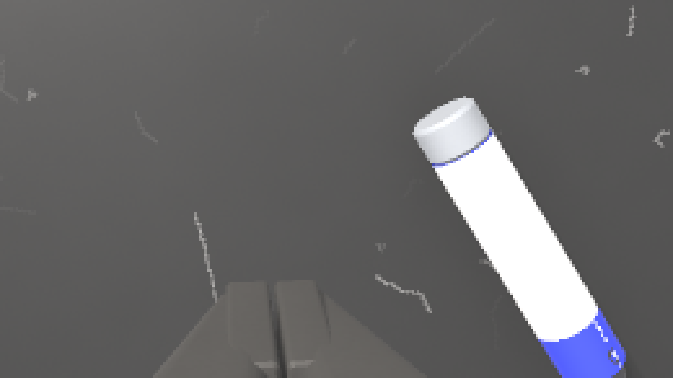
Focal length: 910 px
distance from camera to the surface at (218, 198) - 219 mm.
d(the surface at (493, 252), the marker located at (529, 257)) - 8 mm.
camera range to the marker located at (529, 257) - 214 mm.
the surface at (493, 252) distance from viewpoint - 217 mm.
depth of the surface at (148, 262) - 220 mm.
straight-line distance the surface at (218, 198) to the surface at (516, 187) - 70 mm.
